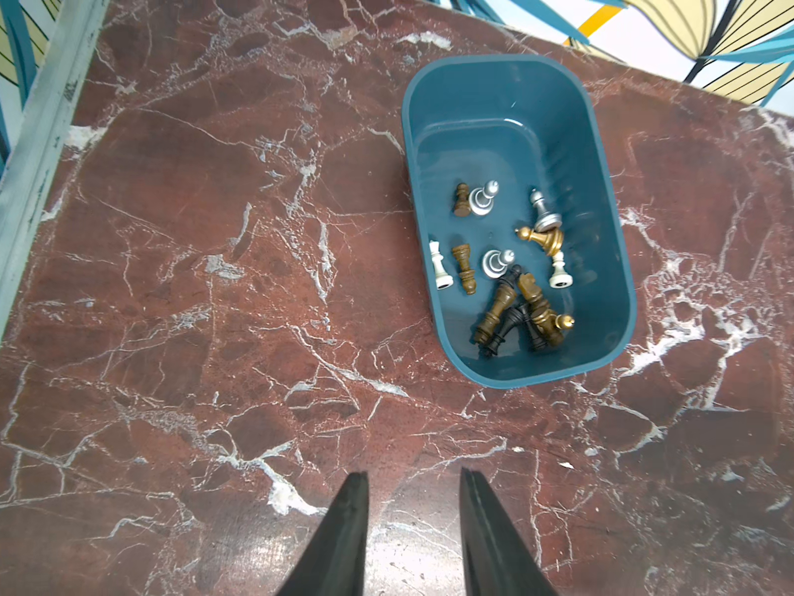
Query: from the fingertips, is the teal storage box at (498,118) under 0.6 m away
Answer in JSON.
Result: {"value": true}
